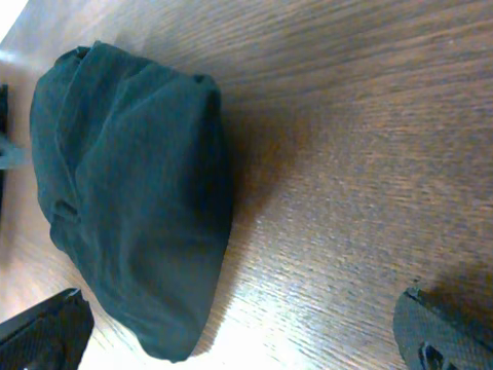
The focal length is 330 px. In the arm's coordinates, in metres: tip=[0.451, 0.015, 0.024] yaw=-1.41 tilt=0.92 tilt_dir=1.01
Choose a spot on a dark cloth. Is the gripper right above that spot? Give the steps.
Dark cloth: pixel (133, 163)
Spot straight below the gripper: (314, 289)
Error right in the picture ≈ -0.053 m
Error up in the picture ≈ 0.047 m
Picture right, in the arm's axes = (cos(yaw), sin(yaw)) = (cos(-1.41), sin(-1.41)) = (0.160, -0.987)
Picture up, in the arm's axes = (-sin(yaw), cos(yaw)) = (0.987, 0.160)
Move = error right × picture right + error up × picture up = -0.053 × (0.160, -0.987) + 0.047 × (0.987, 0.160) = (0.038, 0.060) m
Goal = tip + move = (0.451, 0.015) + (0.038, 0.060) = (0.489, 0.075) m
Length of the move = √(0.038² + 0.060²) = 0.071 m
Lined up (within 0.02 m)? 0.071 ≥ 0.02, so no
